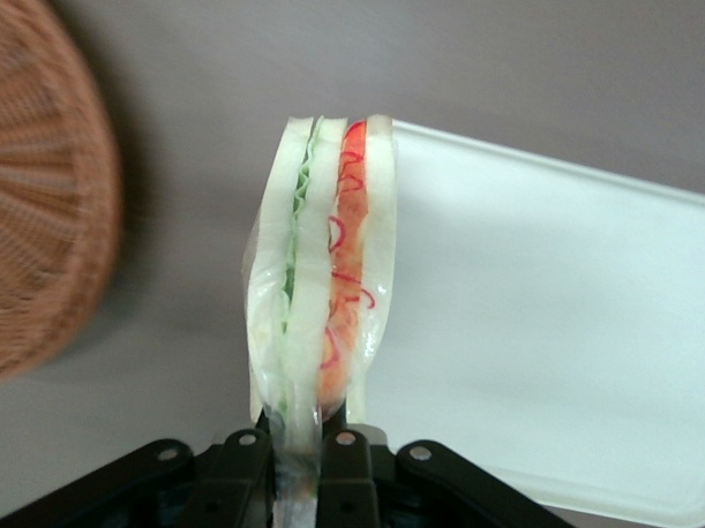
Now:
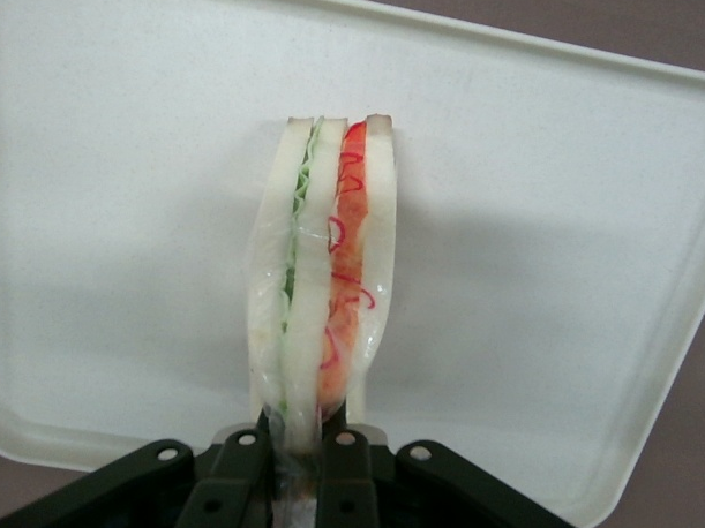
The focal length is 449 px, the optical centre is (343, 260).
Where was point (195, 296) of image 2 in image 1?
[452, 351]
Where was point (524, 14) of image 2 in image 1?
out of view
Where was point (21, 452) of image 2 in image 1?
hidden
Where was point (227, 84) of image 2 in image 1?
[506, 216]
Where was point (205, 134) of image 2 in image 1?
[485, 246]
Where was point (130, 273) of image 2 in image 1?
[410, 333]
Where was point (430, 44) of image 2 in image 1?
[646, 198]
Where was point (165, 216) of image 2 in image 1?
[444, 297]
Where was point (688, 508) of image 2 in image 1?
out of view
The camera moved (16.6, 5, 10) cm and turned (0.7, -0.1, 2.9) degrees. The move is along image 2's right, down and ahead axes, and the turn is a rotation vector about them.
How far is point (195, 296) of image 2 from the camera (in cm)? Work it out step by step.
In image 1: (452, 351)
Lens distortion: small
Without the rotation = (452, 351) rotated by (-0.7, 0.1, -2.9) degrees = (458, 351)
Disparity in x = 458 - 195 = 263 px
Pixels from centre = 458 - 343 = 115 px
Depth = (focal length * move right - pixels from centre * move ahead) / disparity = (449 * 16.6 - 115 * 10) / 263 = (7453.4 - 1150) / 263 = 6303.4 / 263 = 24.0 cm
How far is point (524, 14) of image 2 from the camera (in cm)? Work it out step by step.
In image 1: out of view, so can't triangulate
Estimated depth ≈ 20.1 cm
